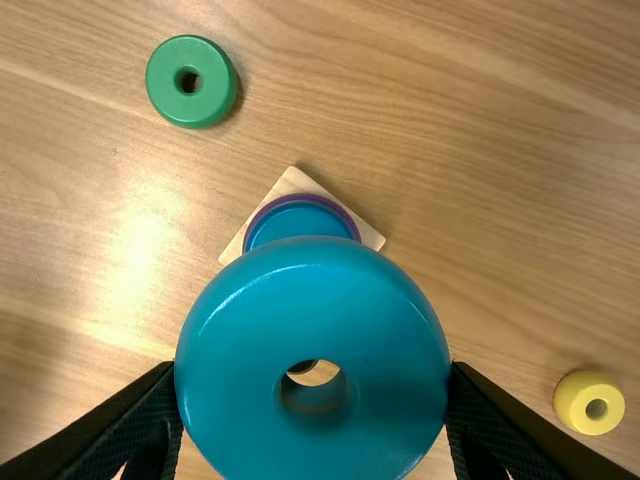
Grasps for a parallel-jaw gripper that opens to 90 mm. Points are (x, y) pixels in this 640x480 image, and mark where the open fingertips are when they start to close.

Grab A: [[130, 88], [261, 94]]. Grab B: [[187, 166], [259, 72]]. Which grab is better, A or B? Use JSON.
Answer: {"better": "A", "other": "slips"}

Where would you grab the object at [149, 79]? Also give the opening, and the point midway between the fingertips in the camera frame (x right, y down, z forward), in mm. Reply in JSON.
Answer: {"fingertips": [[158, 132], [234, 40]], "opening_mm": 81, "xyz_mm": [-80, -105, 261]}

